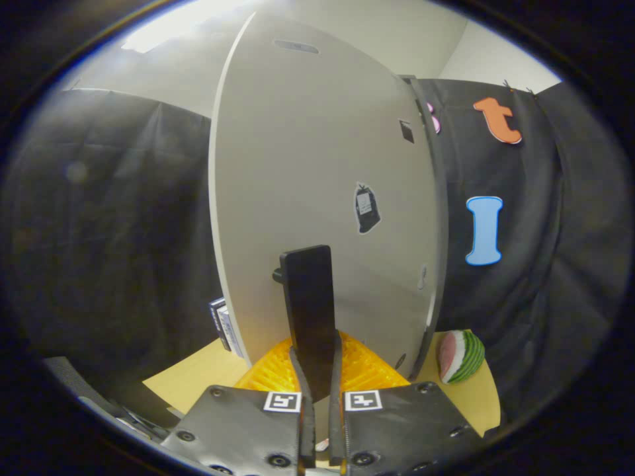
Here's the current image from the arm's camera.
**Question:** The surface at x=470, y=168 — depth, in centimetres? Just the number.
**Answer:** 56.1

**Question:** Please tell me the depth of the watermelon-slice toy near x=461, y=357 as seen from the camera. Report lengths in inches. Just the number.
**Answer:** 16.9

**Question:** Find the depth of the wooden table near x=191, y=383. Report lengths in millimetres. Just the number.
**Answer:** 477

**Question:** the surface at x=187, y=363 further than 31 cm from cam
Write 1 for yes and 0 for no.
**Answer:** 1

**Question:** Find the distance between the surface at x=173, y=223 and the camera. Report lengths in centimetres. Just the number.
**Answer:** 79.6

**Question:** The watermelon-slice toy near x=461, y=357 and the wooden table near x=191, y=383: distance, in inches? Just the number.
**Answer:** 34.5

